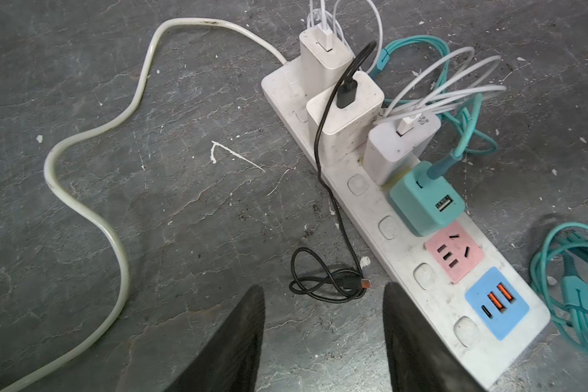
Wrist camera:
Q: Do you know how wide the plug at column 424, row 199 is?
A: 0.042 m
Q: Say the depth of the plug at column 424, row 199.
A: 0.162 m
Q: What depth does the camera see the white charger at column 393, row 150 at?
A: 0.169 m
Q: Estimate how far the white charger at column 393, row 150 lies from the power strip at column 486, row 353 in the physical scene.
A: 0.147 m
